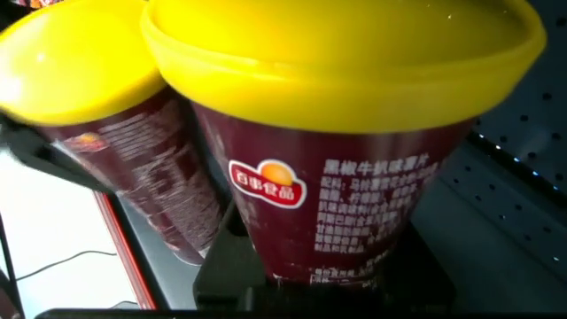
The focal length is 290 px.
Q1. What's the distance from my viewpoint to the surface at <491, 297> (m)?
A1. 0.234 meters.

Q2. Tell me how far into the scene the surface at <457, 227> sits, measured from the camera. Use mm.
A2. 259 millimeters.

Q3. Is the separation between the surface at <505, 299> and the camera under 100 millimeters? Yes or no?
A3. No.

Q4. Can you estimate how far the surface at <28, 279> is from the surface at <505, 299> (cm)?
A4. 154.8 centimeters.

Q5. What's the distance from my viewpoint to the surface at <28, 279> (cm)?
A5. 115.1 centimeters.

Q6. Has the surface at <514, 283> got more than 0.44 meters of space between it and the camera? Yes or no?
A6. No.

